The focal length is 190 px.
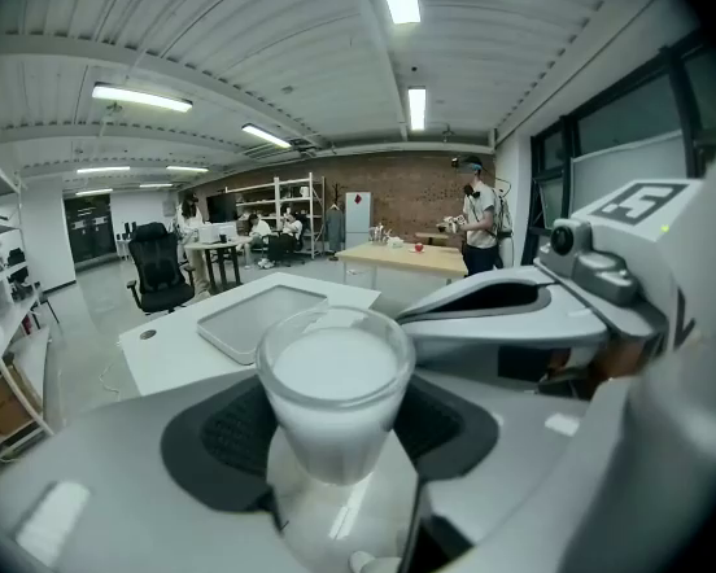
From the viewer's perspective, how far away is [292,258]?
3.477 metres

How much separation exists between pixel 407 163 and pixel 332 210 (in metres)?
1.524

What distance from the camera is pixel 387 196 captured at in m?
3.201

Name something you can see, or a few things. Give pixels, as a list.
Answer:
- cup (335, 379)

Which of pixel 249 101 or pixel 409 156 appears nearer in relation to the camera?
pixel 249 101

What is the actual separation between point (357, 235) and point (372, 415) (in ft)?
10.549

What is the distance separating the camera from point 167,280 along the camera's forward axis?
1144mm

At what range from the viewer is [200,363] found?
283 mm

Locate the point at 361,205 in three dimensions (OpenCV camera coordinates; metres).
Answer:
(0.067, -1.287, 2.957)

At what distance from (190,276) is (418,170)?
3.458 metres

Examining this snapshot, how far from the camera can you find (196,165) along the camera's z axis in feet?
10.557

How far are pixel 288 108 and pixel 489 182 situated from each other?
10.561ft

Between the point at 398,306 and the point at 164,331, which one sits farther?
the point at 398,306

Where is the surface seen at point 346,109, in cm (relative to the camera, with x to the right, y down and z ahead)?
(-8.7, -226.6, 195.7)

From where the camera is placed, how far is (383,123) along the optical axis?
7.788 feet

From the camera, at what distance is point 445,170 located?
111.52 inches

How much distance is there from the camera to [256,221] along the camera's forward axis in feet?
9.576

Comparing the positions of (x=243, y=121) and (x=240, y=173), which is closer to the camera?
(x=243, y=121)
